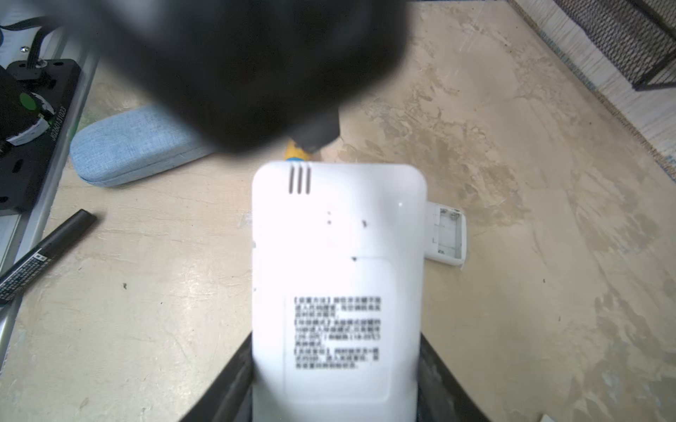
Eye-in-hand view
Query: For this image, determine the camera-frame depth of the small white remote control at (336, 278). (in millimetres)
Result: about 68 mm
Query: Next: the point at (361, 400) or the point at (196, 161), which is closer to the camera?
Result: the point at (361, 400)
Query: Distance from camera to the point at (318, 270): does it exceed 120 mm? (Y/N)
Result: N
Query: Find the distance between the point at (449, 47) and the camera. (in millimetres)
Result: about 393 mm
